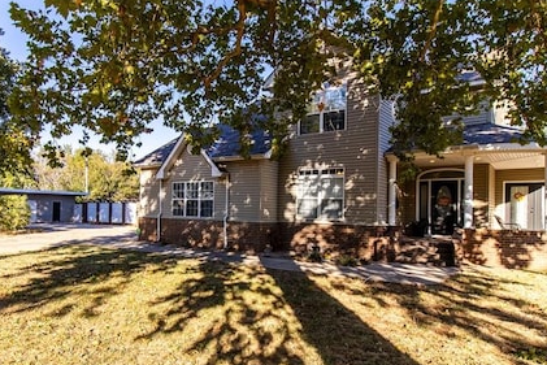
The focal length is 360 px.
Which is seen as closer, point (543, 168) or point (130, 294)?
point (130, 294)

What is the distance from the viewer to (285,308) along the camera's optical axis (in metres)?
6.07

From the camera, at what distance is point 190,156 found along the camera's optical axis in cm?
1495

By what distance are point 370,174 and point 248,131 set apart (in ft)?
15.6

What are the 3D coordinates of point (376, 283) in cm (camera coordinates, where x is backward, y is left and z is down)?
(-838, -225, 233)

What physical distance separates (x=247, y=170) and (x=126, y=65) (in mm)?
8017

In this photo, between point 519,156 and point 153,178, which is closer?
point 519,156

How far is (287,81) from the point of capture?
8734 millimetres

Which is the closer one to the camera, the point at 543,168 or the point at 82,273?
the point at 82,273

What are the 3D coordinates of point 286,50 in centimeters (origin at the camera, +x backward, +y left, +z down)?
(-856, -21, -296)

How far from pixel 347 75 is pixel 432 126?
5.17 m

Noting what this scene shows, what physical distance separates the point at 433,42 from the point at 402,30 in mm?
772

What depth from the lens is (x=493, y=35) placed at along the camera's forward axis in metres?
7.90

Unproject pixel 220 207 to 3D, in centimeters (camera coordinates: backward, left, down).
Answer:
(-1407, 220, 102)

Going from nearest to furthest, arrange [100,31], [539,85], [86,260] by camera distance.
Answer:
[100,31] < [539,85] < [86,260]

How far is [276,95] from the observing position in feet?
30.6

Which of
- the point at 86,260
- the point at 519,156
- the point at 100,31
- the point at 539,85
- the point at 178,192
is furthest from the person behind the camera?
the point at 178,192

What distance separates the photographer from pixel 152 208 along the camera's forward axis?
53.4 ft

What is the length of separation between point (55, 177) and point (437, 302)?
6807cm

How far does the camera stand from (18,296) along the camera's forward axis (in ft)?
19.2

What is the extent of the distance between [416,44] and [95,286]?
821 centimetres

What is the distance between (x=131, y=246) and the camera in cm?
1425

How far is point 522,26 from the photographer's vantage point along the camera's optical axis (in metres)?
7.33
